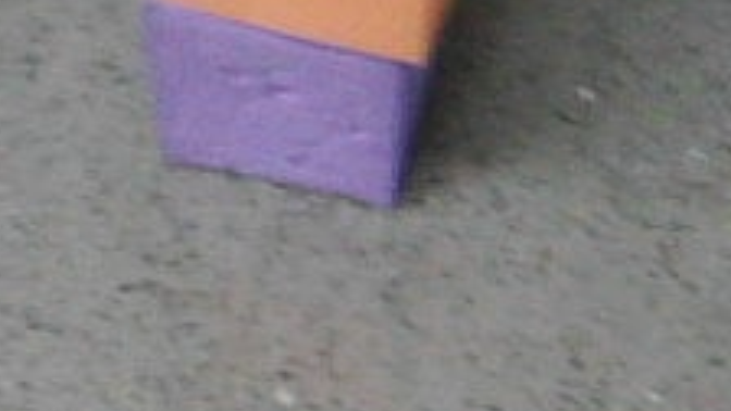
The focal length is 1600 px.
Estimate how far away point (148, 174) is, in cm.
39.6
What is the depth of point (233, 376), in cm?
37.3
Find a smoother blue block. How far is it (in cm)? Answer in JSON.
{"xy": [262, 102], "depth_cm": 36.4}
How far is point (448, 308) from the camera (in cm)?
38.0
